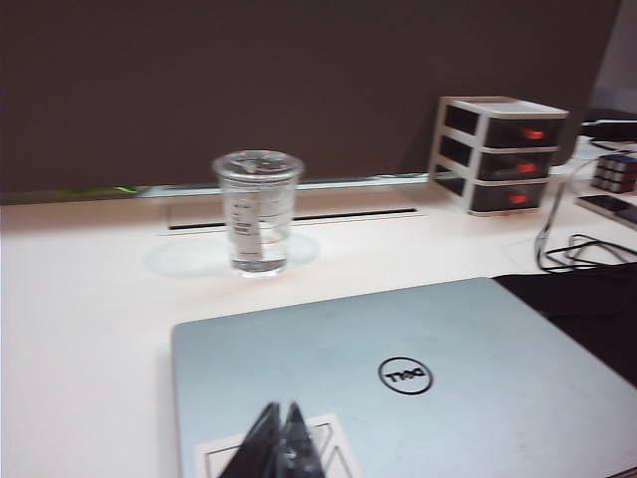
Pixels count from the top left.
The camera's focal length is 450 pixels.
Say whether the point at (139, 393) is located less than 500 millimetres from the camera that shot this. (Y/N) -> Y
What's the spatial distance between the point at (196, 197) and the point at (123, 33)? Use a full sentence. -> The straight-line distance between the point at (196, 197) and the point at (123, 33) is 243 millimetres.
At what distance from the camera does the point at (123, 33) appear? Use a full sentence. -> The image puts the point at (123, 33) at a depth of 596 millimetres.
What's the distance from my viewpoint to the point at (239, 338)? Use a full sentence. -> The point at (239, 338) sits 362 millimetres from the camera.
